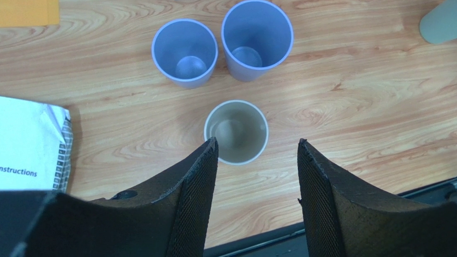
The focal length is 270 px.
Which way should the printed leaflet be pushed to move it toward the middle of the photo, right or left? right
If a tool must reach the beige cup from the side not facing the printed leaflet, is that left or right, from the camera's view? right
